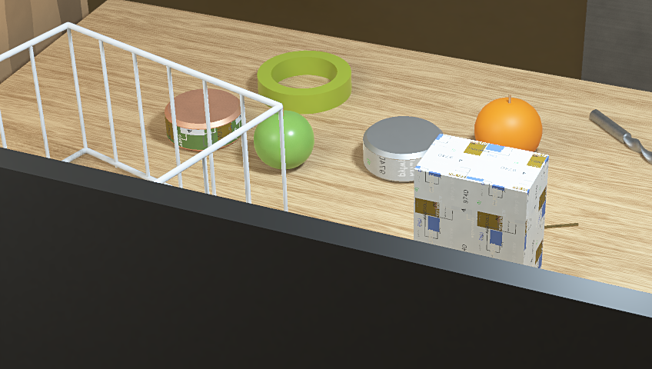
What's the distance between the can at pixel [397, 147] and the spot at pixel [470, 30]? -> Approx. 6.6 feet
Straight-line distance, the spot at pixel [114, 153] to the spot at pixel [370, 178]? -> Approx. 0.9 feet
I'd like to know which is nearer the camera: the spot at pixel [479, 194] or the spot at pixel [288, 149]. -> The spot at pixel [479, 194]
Along the viewing direction, how far away is the can at pixel [397, 147]? -> Approx. 4.8 feet
Is the spot at pixel [470, 30] nearer the camera than the spot at pixel [114, 153], or is it the reverse? -> The spot at pixel [114, 153]
